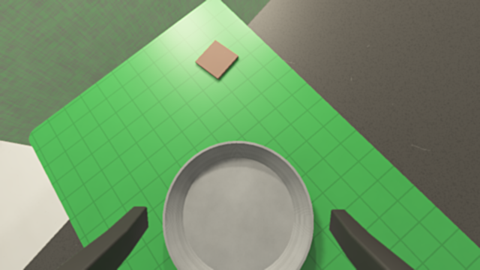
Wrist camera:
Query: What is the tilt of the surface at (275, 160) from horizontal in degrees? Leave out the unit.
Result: 45
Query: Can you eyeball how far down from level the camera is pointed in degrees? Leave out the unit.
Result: 75
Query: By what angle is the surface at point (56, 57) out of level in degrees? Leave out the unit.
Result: 90
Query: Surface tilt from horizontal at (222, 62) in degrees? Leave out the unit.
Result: 0
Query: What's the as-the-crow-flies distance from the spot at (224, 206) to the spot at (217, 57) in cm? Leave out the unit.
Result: 20.7
